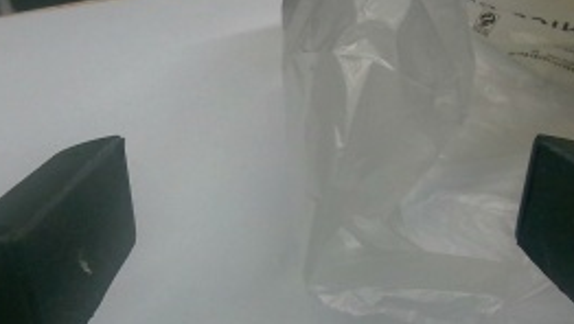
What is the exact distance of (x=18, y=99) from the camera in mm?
301

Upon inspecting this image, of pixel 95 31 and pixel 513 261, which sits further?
pixel 95 31

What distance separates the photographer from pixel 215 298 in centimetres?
22.0

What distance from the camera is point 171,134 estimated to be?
0.978 ft

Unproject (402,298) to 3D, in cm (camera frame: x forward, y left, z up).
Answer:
(23.2, -5.7, -6.8)

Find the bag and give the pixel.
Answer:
[443,184]

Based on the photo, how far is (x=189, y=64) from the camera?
0.356 metres

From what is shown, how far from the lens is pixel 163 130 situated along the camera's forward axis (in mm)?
300

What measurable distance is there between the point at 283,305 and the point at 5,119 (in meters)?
0.203

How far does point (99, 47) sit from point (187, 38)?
2.62 inches

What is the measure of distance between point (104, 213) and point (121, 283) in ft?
0.483

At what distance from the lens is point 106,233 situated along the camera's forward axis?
87mm

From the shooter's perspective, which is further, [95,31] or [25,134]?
[95,31]

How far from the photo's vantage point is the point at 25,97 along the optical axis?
304 millimetres

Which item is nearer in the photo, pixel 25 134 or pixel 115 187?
pixel 115 187

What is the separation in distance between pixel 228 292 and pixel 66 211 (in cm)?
15.8

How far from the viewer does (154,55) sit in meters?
0.357

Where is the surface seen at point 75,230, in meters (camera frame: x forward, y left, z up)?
(0.077, 0.034, -0.011)
